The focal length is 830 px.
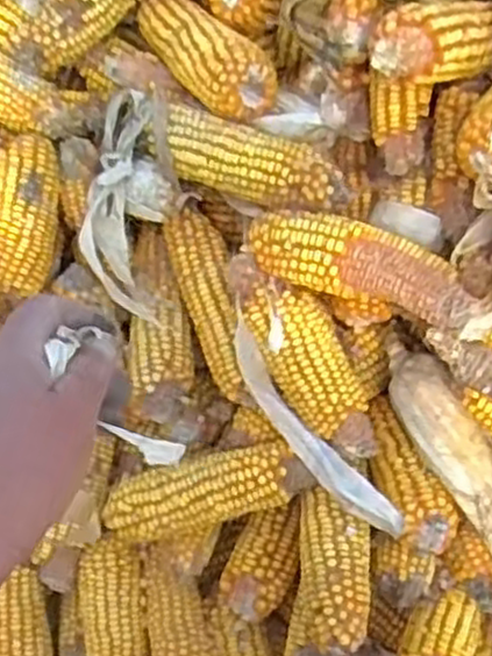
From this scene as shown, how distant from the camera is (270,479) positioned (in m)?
0.603

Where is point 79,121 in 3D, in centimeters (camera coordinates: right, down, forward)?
(-13.7, -16.9, 70.2)

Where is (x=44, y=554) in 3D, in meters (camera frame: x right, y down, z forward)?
(-0.165, 0.185, 0.667)

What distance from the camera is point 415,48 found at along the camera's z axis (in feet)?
1.757

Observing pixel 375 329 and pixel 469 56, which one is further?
pixel 375 329

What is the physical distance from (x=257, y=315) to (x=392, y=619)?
273 millimetres

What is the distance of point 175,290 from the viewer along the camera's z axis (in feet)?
2.195

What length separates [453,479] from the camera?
1.869 feet

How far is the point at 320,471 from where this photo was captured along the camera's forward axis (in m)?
0.593

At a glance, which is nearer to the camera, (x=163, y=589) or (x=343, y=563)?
(x=343, y=563)

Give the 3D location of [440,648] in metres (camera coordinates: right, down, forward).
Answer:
(0.138, 0.228, 0.575)

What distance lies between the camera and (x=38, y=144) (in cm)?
64.7

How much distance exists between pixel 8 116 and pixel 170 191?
0.475ft

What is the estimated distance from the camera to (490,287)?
524 mm

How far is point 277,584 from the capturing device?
2.082ft

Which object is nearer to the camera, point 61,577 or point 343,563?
point 343,563

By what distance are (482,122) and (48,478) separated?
1.170 feet

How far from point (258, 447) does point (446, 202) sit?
221mm

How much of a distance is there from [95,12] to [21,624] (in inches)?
19.19

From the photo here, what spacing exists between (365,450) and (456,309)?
134mm

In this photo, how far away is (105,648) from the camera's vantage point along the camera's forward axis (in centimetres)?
64.8
